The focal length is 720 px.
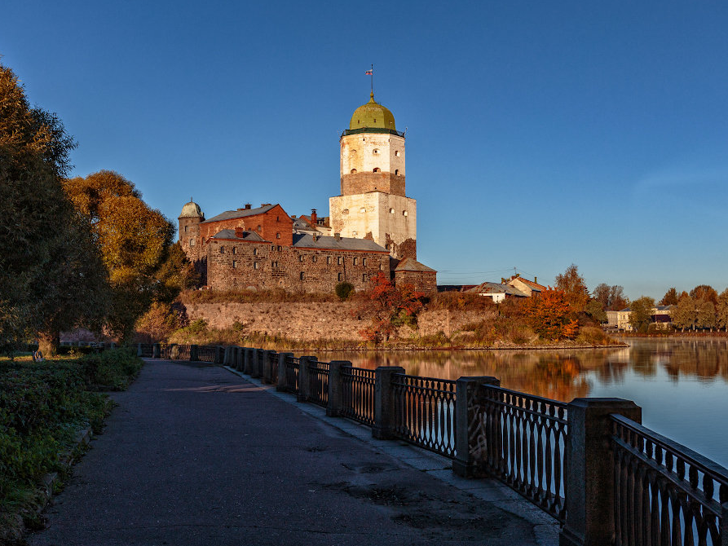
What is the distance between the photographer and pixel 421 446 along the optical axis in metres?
9.86

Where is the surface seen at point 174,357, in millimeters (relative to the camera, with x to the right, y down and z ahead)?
(-11721, 5238, 45392)

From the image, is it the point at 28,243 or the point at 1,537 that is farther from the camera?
the point at 28,243

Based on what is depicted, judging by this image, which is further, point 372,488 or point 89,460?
point 89,460

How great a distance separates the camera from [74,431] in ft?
32.5

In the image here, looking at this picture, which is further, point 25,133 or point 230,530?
point 25,133

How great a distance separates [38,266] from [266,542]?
55.3 ft

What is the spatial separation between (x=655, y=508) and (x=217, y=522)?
358cm

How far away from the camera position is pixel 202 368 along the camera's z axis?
29.7 meters

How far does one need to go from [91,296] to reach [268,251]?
5194 cm

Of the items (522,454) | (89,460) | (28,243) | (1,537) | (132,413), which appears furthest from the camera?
(28,243)

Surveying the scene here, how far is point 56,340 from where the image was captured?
3193 centimetres

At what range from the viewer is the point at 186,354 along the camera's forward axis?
43.7 metres

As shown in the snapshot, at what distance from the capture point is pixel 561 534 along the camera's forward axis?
514 centimetres

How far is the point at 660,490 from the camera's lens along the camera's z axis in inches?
152

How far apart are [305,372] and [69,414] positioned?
6528 mm

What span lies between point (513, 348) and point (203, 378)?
56112mm

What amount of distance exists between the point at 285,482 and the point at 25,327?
13.7 m

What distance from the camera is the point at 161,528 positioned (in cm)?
591

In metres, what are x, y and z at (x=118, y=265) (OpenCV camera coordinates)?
(-16.36, -0.51, 49.30)

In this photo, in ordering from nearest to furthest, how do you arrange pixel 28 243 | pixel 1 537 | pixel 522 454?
pixel 1 537 → pixel 522 454 → pixel 28 243

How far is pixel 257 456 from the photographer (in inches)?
363

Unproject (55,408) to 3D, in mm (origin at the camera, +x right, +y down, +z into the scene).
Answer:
(-4256, 1878, 10223)
